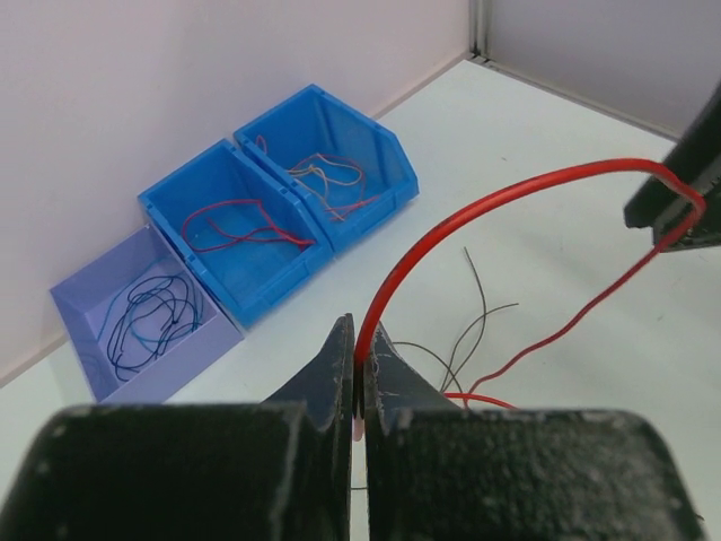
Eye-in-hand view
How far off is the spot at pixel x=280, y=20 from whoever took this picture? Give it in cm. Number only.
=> 61.5
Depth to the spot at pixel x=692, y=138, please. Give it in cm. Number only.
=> 21.5
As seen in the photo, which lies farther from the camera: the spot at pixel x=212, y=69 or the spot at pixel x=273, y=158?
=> spot at pixel x=273, y=158
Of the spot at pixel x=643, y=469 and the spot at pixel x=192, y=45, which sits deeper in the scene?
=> spot at pixel x=192, y=45
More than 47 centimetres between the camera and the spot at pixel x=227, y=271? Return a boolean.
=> true
